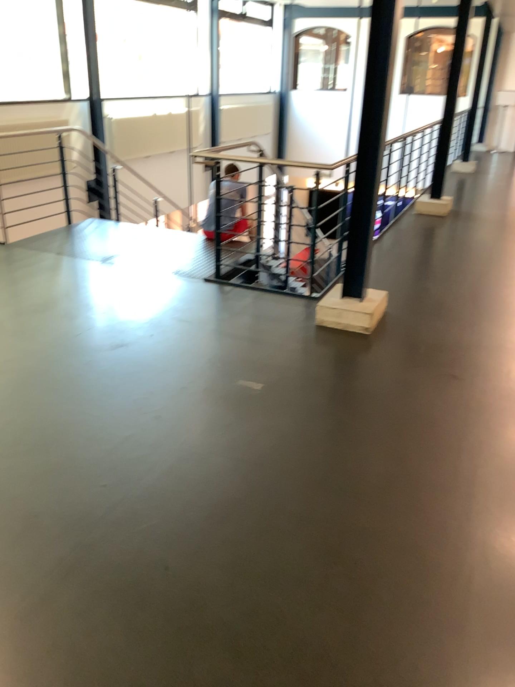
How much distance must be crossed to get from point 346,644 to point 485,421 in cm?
152

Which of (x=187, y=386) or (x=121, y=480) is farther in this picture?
(x=187, y=386)

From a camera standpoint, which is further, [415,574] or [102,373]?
[102,373]

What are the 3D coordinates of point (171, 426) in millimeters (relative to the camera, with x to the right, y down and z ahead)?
(-406, 435, 2744)

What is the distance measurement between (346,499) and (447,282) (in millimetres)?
3042

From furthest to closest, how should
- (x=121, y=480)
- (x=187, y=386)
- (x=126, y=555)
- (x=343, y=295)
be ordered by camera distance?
(x=343, y=295)
(x=187, y=386)
(x=121, y=480)
(x=126, y=555)

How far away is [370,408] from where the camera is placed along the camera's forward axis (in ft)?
9.69

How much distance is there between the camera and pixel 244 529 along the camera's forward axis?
6.98ft

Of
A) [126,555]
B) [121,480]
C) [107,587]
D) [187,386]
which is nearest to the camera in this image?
[107,587]

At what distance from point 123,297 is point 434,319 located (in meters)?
2.29

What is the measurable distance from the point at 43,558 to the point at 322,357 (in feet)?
6.56

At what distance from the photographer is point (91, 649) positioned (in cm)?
166

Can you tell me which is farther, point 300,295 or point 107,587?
point 300,295

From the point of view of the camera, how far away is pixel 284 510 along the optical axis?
2230mm

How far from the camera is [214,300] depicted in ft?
14.1

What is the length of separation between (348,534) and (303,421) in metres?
0.78

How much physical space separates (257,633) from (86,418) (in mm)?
1426

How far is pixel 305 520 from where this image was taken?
218cm

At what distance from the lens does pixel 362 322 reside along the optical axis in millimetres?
3787

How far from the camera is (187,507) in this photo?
2.23m

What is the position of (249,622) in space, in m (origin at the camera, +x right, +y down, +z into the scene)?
(-0.02, 0.88, 1.76)

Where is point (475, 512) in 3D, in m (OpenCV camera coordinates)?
(0.85, 0.69, 2.24)

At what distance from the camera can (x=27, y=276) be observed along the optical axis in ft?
15.5
